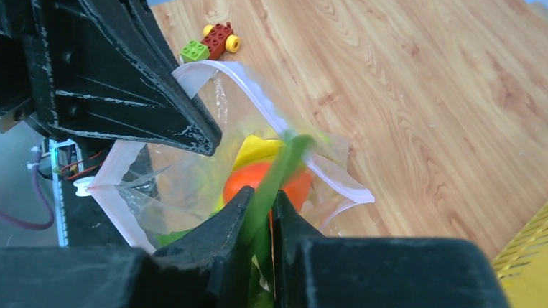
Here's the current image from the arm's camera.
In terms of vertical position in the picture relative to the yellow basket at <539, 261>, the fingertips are further up.
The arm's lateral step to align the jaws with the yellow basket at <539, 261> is 23.1 centimetres right.
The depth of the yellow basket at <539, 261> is 26.0 centimetres.
